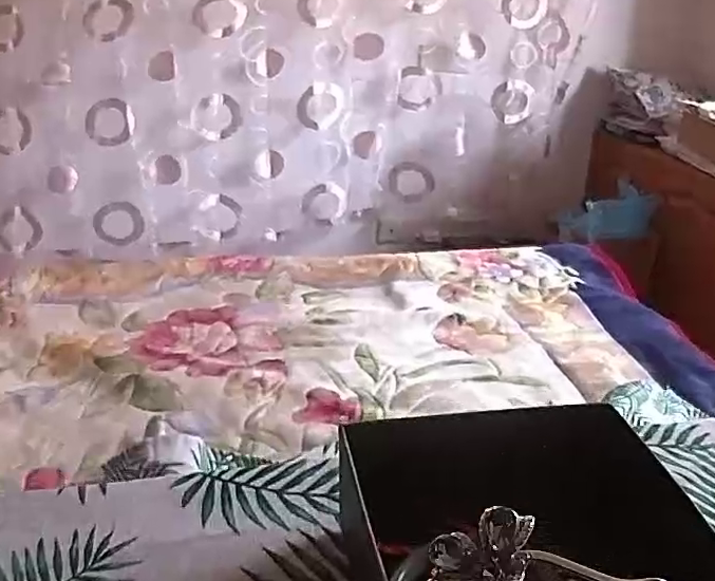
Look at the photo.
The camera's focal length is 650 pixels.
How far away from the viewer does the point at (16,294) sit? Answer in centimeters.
Around 117.3 centimeters.

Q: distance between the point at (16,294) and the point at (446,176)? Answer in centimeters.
Around 140.4 centimeters.

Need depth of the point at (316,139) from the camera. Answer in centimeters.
Around 202.7 centimeters.

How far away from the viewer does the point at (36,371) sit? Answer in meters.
Around 0.954 meters.

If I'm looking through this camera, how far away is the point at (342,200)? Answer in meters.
Around 2.122 meters.

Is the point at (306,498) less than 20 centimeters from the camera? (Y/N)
N.

